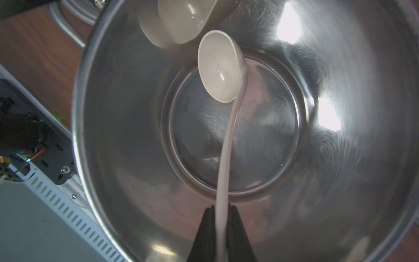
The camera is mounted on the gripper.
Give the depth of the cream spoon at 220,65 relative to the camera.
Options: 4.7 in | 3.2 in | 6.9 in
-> 6.9 in
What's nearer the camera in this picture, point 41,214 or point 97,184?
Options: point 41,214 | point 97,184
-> point 97,184
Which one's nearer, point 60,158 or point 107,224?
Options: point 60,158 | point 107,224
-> point 107,224
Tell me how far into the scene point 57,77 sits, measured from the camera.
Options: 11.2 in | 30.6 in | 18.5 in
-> 11.2 in
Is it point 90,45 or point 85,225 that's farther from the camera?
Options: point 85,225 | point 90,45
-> point 85,225
